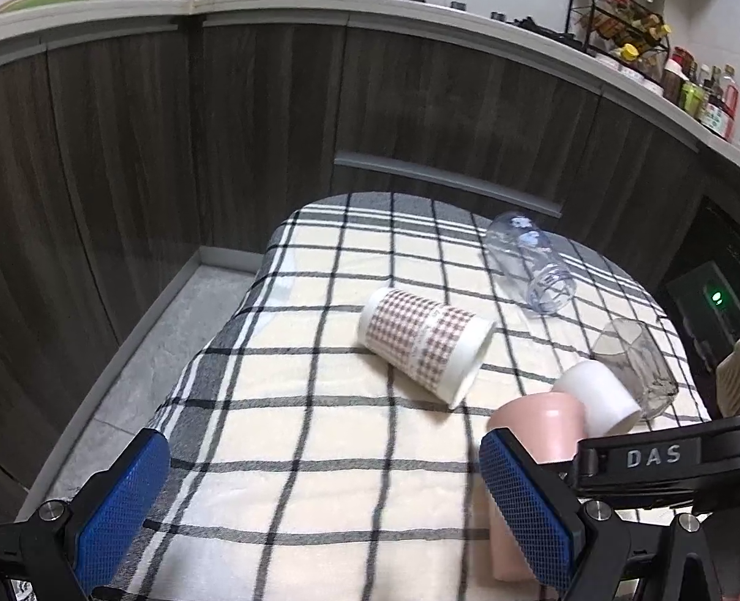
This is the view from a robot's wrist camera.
A straight line from the pink cup at <537, 430> to the cloth at <298, 491> would be 14.9 cm long.
Straight-line distance, the spot at pixel <494, 359> to the spot at pixel <44, 112>: 69.4 cm.
Of the pair the spot at pixel <44, 112> and the cloth at <298, 491>, the one farther out is the spot at pixel <44, 112>.
The spot at pixel <643, 336> lies at roughly 31.1 cm from the camera.
Between the spot at pixel <258, 37> and the spot at pixel <229, 513>, the distance is 89.7 cm.
The z-distance from the camera to the pink cup at <537, 430> is 19.6 cm.
